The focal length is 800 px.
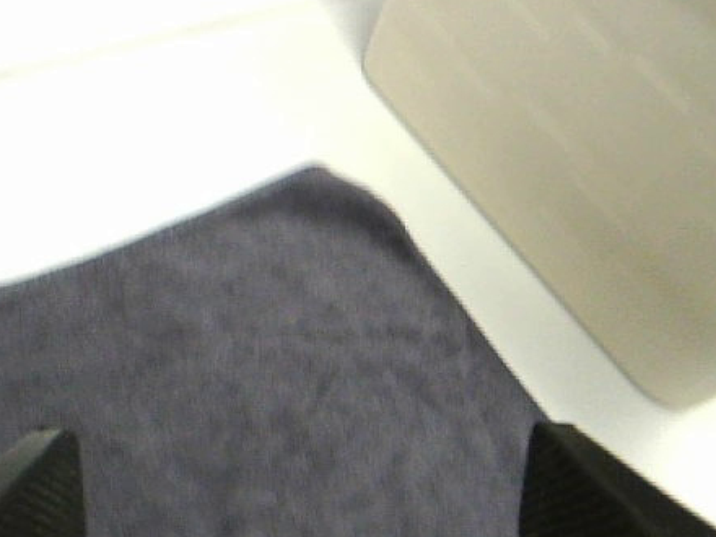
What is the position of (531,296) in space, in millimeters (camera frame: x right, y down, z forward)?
(106, 17, 502)

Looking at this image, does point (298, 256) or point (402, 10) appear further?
point (402, 10)

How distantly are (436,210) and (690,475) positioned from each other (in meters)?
0.21

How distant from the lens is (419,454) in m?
0.40

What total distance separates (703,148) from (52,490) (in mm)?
368

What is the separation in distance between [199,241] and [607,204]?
0.22 meters

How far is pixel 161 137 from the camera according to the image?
464mm

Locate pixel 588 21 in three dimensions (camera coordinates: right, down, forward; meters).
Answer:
(0.116, -0.125, 0.420)

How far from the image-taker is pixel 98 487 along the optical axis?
334 mm

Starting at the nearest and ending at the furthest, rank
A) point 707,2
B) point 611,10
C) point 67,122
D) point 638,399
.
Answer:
1. point 707,2
2. point 611,10
3. point 67,122
4. point 638,399

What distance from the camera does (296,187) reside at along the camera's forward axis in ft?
1.57

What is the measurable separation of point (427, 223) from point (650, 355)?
5.85 inches

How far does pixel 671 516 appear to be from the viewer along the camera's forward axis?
9.3 cm

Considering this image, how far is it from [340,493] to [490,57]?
0.26m

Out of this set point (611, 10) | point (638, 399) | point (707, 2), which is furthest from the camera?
point (638, 399)

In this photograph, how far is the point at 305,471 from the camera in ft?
1.24

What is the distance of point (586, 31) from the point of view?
16.65 inches

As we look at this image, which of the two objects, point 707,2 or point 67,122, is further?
point 67,122

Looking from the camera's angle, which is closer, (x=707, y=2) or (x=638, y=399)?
(x=707, y=2)

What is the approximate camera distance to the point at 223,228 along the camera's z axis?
17.43 inches

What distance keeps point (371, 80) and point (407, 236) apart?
0.14 m

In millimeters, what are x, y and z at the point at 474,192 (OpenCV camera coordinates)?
(74, -49, 522)

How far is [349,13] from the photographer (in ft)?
2.01
